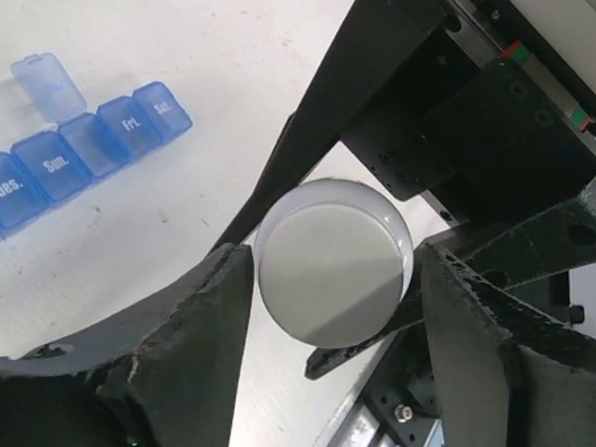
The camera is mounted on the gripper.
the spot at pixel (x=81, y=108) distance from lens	32 centimeters.
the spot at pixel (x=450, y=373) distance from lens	11 centimeters.
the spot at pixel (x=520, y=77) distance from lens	13 centimeters.
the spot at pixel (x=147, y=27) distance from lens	39 centimeters.
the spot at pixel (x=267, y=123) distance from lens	44 centimeters.
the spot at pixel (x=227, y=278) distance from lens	12 centimeters.
